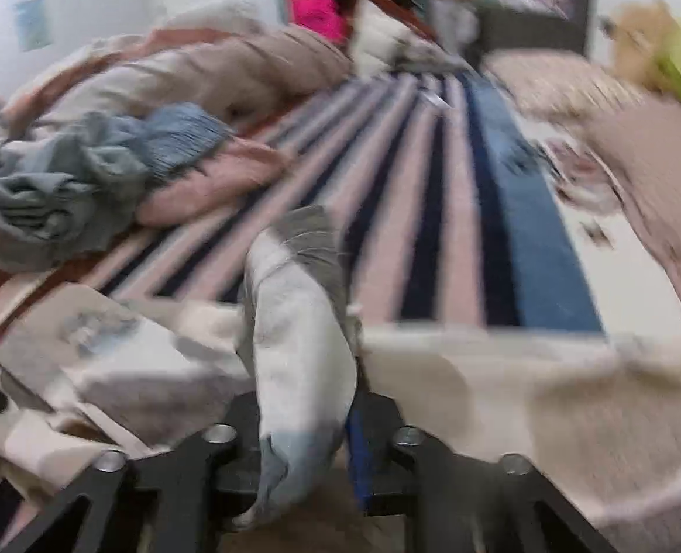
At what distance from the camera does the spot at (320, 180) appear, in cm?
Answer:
The spot at (320, 180) sits about 44.2 cm away.
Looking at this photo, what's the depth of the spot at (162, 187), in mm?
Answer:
The camera is 376 mm from the spot at (162, 187).
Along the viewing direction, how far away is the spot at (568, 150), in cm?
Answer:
The camera is 46.2 cm from the spot at (568, 150).
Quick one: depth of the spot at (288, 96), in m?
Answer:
About 0.816 m.
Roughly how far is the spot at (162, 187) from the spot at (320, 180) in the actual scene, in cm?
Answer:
Close to 19.4 cm.
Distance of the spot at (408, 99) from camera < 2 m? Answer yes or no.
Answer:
yes
